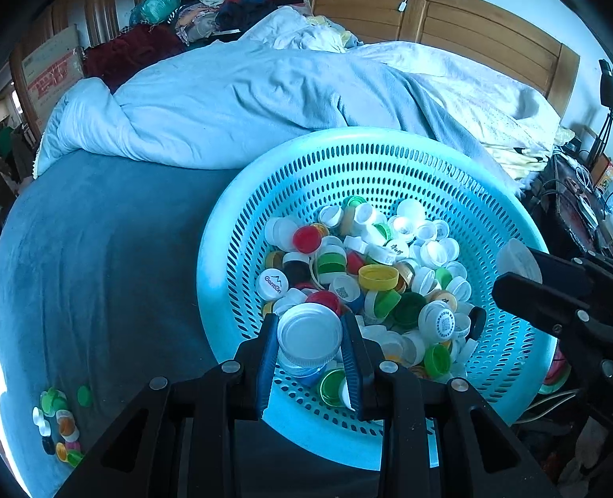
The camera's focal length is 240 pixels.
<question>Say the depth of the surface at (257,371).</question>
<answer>Around 7.6 centimeters.</answer>
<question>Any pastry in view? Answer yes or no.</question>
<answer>No</answer>
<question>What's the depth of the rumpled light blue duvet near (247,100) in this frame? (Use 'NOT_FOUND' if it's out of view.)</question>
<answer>43.4 centimeters or so.</answer>
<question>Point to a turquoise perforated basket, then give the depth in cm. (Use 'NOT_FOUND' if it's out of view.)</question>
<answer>(386,133), 28.2 centimeters</answer>
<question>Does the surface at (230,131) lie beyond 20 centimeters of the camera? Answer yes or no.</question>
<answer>Yes</answer>
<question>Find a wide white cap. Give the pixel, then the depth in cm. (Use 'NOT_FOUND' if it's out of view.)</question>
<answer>(309,336), 11.0 centimeters</answer>
